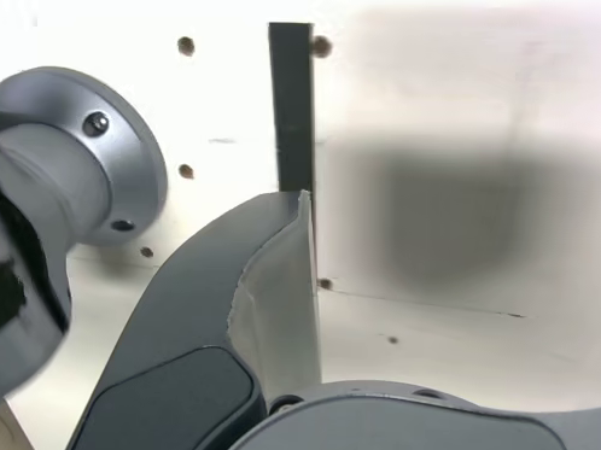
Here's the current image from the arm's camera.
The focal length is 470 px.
<question>Give an estimate of the distance between the point at (167,132) and the strip at (291,106). Measure in cm.</question>
<answer>7.0 centimeters</answer>
<question>which one closer to camera, the point at (10,196) or the strip at (291,106)?</question>
<answer>the point at (10,196)</answer>
<question>How far from the point at (191,58) is the point at (10,196)? Measure in cm.</question>
<answer>10.1 centimeters</answer>
<question>I need to know which of the point at (167,132) and the point at (111,314) is farther from the camera.</question>
<answer>the point at (111,314)</answer>
<question>How far does the camera sit from the point at (564,259)? Measure in cm.</question>
<answer>24.1 centimeters</answer>
<question>I need to know which of the point at (191,58) and the point at (530,310) is farther from the camera.</question>
<answer>the point at (530,310)</answer>
